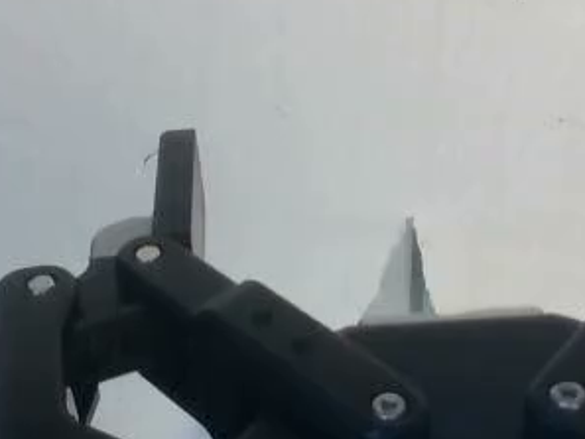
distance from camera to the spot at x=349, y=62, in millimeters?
635 millimeters

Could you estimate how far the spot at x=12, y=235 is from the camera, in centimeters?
70.9 centimeters

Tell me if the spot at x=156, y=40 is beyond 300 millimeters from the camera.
yes

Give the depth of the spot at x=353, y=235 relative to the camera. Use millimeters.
719 millimeters

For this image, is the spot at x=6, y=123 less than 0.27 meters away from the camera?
no

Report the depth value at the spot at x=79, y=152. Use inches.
26.4 inches

